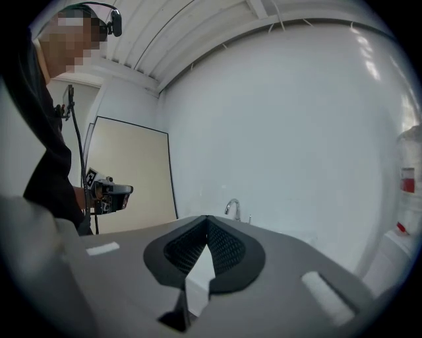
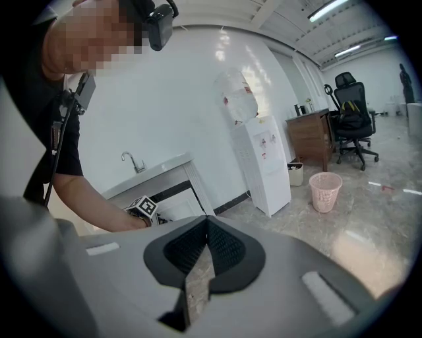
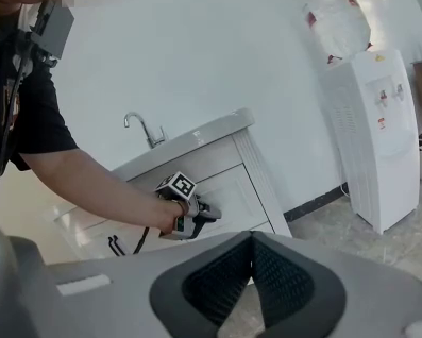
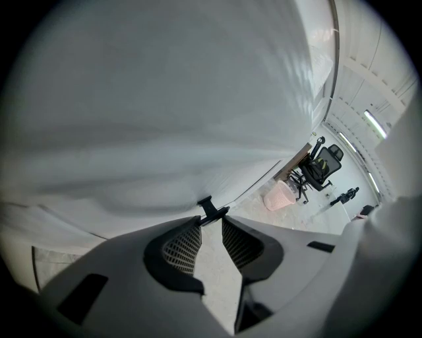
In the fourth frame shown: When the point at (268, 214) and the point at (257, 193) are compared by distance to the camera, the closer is the point at (268, 214).
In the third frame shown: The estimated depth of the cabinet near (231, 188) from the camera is 492 mm.
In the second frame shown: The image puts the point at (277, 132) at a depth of 687 mm.
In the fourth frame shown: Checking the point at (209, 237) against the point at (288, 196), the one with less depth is the point at (209, 237).
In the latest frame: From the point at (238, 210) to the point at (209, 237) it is 351 mm.
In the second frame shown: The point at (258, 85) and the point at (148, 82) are 1432 mm apart.
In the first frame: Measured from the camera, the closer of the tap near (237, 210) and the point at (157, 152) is the tap near (237, 210).
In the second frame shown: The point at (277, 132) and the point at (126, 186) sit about 1093 mm from each other.
